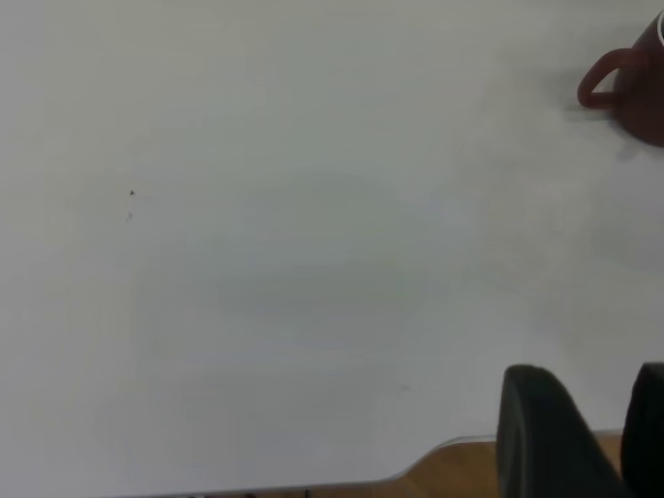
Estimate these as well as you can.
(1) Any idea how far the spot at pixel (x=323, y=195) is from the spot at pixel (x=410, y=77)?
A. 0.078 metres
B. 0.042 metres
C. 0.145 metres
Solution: C. 0.145 metres
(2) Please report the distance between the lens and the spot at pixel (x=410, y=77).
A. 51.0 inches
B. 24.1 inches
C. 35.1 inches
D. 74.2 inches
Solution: B. 24.1 inches
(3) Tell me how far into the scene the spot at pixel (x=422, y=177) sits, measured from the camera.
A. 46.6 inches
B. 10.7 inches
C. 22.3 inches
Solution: C. 22.3 inches
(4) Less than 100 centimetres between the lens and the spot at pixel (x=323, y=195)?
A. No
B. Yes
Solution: B. Yes
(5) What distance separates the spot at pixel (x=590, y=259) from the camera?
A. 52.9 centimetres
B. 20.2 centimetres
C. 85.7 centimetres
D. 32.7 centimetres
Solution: A. 52.9 centimetres
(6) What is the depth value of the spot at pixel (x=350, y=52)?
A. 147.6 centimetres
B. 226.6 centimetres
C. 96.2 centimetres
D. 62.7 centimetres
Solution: D. 62.7 centimetres
